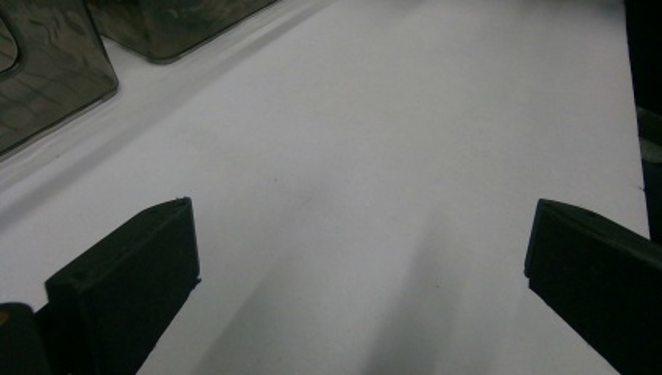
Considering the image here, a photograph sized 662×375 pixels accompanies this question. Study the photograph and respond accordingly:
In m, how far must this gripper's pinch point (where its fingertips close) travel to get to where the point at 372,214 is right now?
0.037

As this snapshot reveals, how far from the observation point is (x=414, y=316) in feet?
0.407

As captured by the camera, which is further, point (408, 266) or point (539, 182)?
point (539, 182)

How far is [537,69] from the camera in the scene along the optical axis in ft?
0.819

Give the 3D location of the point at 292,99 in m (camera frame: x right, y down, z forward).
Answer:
(-0.022, -0.050, 0.190)

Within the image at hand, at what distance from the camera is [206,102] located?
0.179m

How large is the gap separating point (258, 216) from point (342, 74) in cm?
11.5

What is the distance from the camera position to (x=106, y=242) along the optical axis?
6.4 centimetres

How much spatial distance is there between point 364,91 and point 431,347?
143 mm

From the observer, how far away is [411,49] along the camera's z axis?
242 mm

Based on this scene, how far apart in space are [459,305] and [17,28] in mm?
195

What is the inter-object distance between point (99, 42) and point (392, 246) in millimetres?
162

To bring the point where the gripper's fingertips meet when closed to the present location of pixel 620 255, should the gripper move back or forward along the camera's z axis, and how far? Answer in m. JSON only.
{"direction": "back", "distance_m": 0.052}

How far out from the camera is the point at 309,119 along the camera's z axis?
0.182 metres

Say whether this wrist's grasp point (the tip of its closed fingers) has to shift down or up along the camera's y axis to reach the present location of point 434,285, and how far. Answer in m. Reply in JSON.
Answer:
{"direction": "down", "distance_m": 0.031}

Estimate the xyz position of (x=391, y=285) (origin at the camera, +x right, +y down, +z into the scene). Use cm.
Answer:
(2.3, 3.7, 13.0)

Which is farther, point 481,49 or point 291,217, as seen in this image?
point 481,49

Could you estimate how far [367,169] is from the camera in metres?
0.166

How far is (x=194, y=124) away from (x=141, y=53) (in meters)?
0.067

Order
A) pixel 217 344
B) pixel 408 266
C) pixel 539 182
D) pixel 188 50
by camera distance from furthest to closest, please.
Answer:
pixel 188 50 > pixel 539 182 > pixel 408 266 > pixel 217 344

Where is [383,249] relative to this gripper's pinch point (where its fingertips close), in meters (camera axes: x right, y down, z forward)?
(0.012, 0.018, 0.026)

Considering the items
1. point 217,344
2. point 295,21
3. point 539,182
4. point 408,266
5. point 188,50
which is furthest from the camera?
point 295,21

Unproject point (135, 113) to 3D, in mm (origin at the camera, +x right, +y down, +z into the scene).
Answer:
(-98, -37, 168)

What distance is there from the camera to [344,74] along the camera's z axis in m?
0.212

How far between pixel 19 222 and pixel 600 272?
0.180 meters

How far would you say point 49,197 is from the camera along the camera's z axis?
134 millimetres

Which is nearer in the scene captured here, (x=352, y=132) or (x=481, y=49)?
(x=352, y=132)
